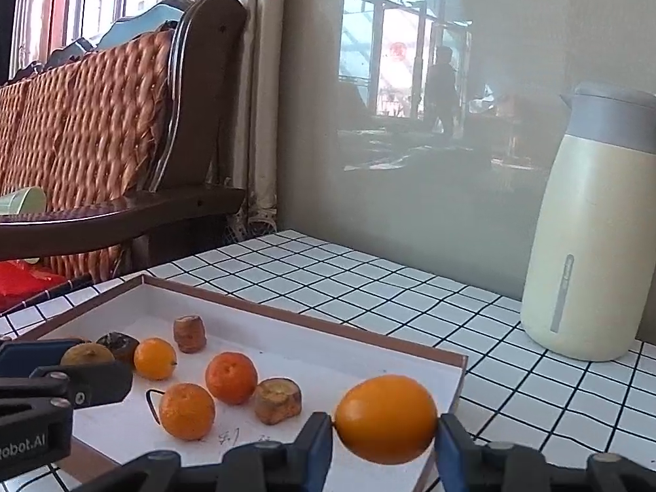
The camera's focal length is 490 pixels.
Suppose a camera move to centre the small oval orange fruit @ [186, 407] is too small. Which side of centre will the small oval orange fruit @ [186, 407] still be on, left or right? left
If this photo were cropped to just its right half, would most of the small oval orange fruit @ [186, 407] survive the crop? no
